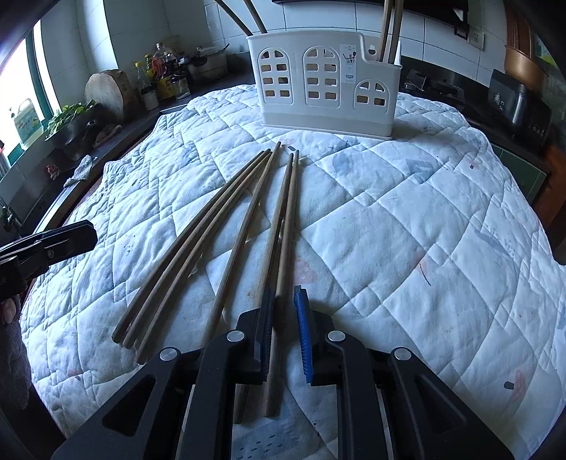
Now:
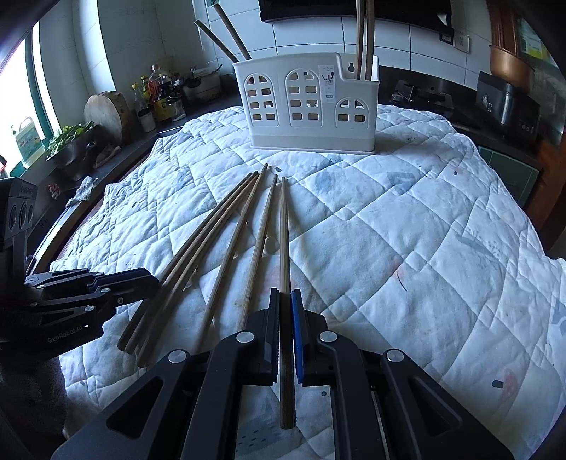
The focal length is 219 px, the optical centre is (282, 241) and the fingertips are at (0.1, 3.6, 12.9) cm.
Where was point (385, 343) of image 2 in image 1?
[408, 339]
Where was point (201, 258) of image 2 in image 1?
[209, 241]
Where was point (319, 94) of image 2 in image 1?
[339, 73]
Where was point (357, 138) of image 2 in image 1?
[375, 122]
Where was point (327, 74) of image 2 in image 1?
[348, 53]
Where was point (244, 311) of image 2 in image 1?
[258, 303]
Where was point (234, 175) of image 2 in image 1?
[244, 152]
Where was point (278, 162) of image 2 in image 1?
[292, 141]
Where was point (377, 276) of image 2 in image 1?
[401, 267]
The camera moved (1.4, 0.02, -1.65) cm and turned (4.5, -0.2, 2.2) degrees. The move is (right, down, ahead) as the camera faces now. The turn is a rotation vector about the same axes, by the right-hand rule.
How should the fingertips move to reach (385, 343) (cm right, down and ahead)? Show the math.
Same point in image 1: (408, 339)
Lens distortion: too large to triangulate
Depth ≈ 11.7 cm
Right of the camera ≈ 6.6 cm
Down from the camera ≈ 6.5 cm
Offset = (right, down, depth) - fingertips = (6.6, 6.5, 11.7) - (0.1, 3.6, 12.9) = (6.5, 2.9, -1.2) cm
Between the fingers? no
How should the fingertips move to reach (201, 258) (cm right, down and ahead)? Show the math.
Same point in image 1: (209, 241)
Lens distortion: small
Corrected for the turn = (209, 241) rotated by (-4.5, 0.2, -2.2) degrees = (210, 261)
Parallax in x = 210 - 201 = 9 px, too small to triangulate
Depth ≈ 18.2 cm
Right of the camera ≈ -7.1 cm
Down from the camera ≈ 1.5 cm
Offset = (right, down, depth) - fingertips = (-7.1, 1.5, 18.2) - (0.1, 3.6, 12.9) = (-7.2, -2.1, 5.3) cm
Between the fingers? no
